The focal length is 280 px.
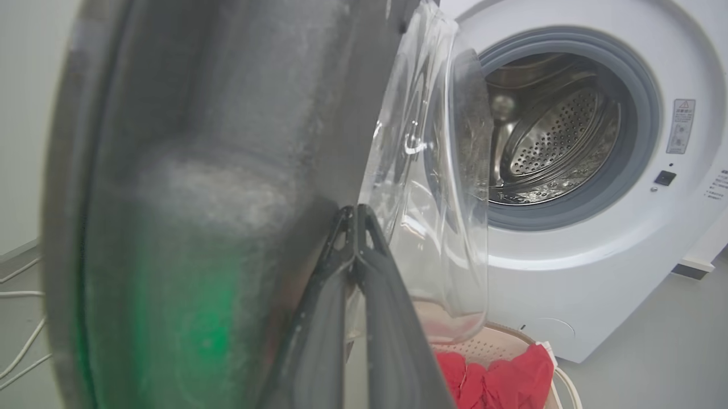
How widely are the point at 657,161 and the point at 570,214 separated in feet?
0.488

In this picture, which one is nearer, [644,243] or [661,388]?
[644,243]

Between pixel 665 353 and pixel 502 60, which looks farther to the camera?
pixel 665 353

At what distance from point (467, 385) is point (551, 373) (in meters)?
0.146

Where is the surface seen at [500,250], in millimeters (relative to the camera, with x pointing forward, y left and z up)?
(565, -283, -109)

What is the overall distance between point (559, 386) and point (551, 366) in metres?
0.032

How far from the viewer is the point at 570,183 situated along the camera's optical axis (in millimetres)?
509

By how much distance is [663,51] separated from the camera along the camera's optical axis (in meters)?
0.351

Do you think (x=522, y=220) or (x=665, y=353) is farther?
(x=665, y=353)

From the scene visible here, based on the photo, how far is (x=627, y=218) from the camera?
1.523ft

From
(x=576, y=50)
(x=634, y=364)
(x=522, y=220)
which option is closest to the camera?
(x=576, y=50)

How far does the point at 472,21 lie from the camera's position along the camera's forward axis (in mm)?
414

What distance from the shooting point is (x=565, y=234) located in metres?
0.512

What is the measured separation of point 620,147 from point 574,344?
0.445 metres

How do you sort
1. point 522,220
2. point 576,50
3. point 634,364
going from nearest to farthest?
point 576,50 < point 522,220 < point 634,364

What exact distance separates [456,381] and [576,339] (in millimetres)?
309

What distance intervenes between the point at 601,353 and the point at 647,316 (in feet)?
0.967

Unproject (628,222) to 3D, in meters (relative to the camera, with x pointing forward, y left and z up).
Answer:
(0.465, -0.466, -0.043)

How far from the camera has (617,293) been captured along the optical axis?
1.678ft

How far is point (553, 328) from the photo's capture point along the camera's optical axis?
23.45 inches

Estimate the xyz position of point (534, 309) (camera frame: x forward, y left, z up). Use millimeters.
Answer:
(588, -372, -241)

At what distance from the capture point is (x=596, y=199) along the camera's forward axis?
470 mm

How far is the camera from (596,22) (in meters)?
0.364
